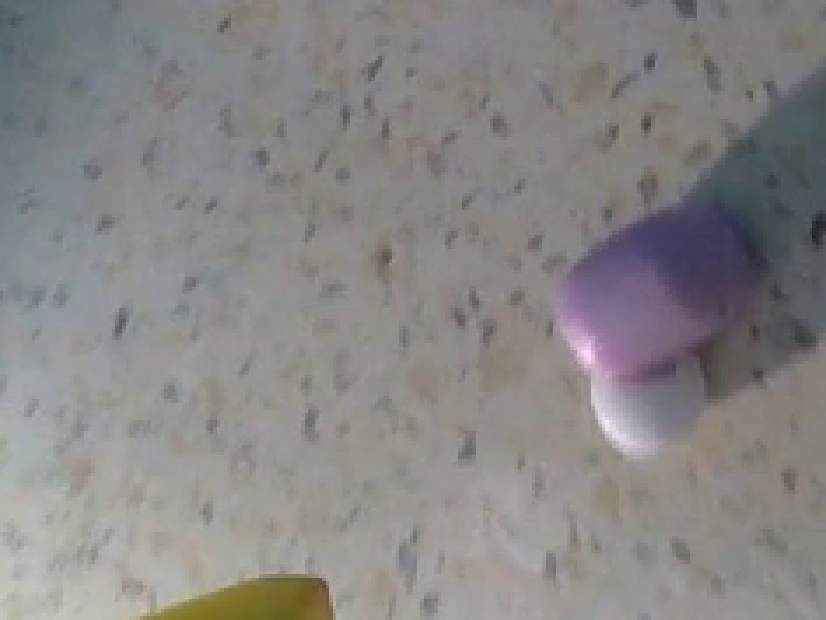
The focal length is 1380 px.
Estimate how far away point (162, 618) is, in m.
0.08
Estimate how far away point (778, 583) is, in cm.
14.9
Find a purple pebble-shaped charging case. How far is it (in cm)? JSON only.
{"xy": [673, 274], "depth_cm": 14.0}
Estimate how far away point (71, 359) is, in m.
0.20
